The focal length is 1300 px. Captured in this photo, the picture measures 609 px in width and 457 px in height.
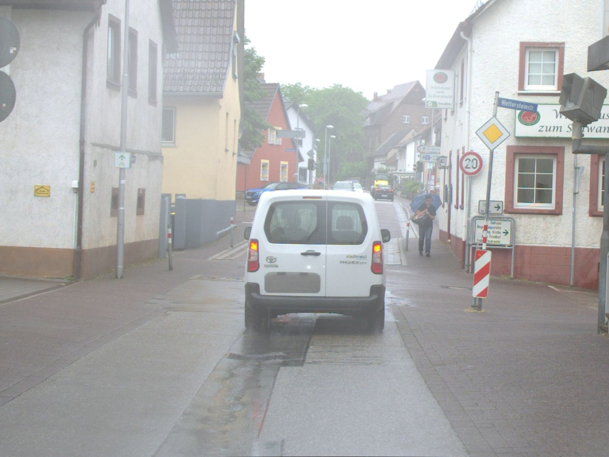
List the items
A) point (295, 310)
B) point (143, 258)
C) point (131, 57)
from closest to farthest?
point (295, 310) < point (131, 57) < point (143, 258)

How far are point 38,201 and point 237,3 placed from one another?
1921cm

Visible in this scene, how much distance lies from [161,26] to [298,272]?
1455 centimetres

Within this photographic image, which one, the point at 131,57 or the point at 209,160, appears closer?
the point at 131,57

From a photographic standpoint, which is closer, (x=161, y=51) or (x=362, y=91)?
(x=362, y=91)

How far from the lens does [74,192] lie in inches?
943

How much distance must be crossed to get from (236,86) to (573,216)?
14.3 metres

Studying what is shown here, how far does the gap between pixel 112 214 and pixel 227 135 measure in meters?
15.2

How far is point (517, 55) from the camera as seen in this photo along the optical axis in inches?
1232

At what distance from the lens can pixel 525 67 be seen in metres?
31.2

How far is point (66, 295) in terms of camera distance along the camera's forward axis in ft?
67.0

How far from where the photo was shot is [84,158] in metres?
23.9

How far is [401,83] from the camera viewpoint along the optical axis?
2093cm

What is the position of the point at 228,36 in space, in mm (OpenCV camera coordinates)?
(-2387, -6018, 41158)

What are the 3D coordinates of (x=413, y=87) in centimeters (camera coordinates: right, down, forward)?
(175, -226, 2097)

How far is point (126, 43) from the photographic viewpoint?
25.9m

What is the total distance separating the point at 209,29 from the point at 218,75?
2086mm

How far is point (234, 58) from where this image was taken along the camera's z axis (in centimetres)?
4058

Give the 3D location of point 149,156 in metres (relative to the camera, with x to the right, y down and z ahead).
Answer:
(-3.31, -1.53, 27.99)

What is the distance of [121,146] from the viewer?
25.4 metres

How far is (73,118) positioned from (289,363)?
9870mm

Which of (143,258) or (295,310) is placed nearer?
(295,310)

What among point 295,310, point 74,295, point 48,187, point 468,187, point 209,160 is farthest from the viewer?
point 209,160
